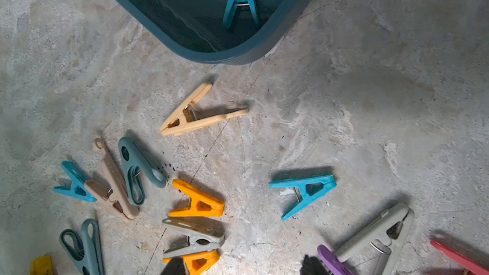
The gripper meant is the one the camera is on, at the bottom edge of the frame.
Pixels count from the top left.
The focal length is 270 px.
The TCP must translate sideways to align with the yellow clothespin near <40, 265>, by 19.6 cm to the left.
The forward distance from the fingertips along the gripper's pointing direction to the yellow clothespin near <40, 265> is 11.3 cm.
